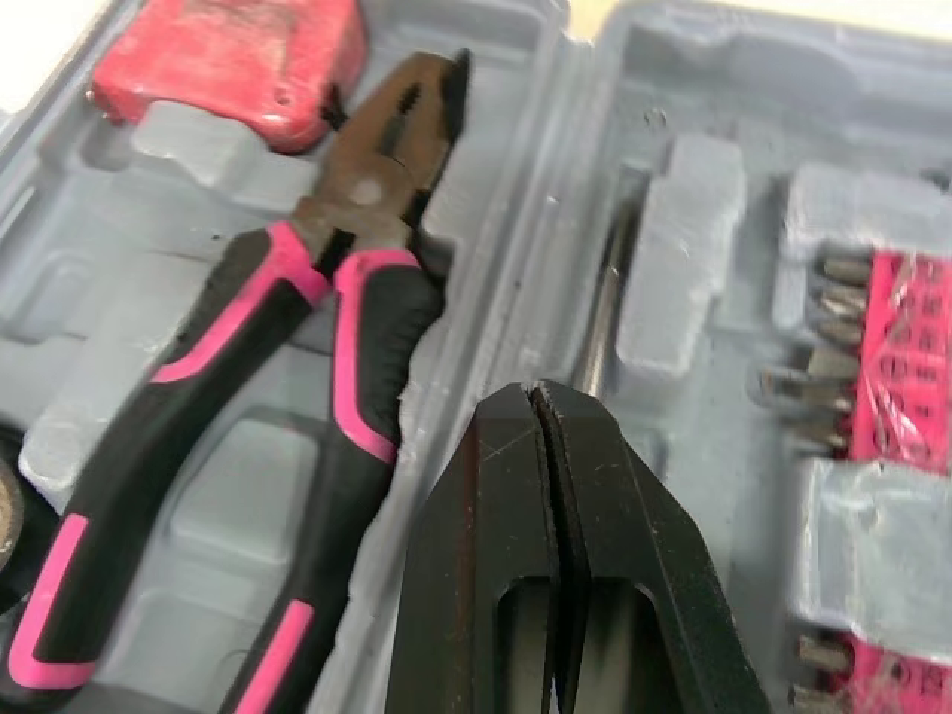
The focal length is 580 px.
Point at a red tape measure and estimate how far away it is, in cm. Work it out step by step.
Pixel: (232, 67)
Opposite edges: (94, 77), (357, 77)
Apparent span = 357 − 94 = 263 px
True span ≈ 6.5 cm
Distance = focal length × true span ÷ apparent span = 580 × 6.5 ÷ 263 = 14.3 cm
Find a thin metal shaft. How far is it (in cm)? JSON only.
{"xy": [604, 319], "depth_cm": 12.3}
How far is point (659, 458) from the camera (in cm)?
11.8
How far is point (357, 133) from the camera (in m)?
0.135
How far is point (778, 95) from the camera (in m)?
0.149
